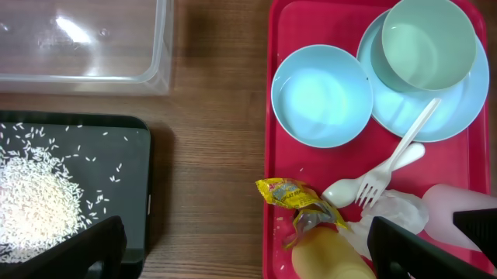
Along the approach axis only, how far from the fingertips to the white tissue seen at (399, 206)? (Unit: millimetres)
Something like 160 mm.
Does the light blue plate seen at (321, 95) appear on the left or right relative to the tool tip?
I'm going with right.
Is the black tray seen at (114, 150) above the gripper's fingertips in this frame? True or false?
True.
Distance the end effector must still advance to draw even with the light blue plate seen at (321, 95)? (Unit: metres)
About 0.252 m, forward only.
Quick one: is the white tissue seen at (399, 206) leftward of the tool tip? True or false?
False
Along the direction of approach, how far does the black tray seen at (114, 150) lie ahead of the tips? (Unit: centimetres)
About 20.0 cm.
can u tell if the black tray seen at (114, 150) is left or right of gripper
Should be left.
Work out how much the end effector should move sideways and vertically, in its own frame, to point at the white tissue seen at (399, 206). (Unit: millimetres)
Move the gripper 178 mm right and 128 mm down.
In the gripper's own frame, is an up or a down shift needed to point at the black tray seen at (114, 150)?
To aim directly at the black tray seen at (114, 150), the end effector must shift, in its own frame, down.
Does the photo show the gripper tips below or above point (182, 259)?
In the photo, the gripper tips are above point (182, 259).
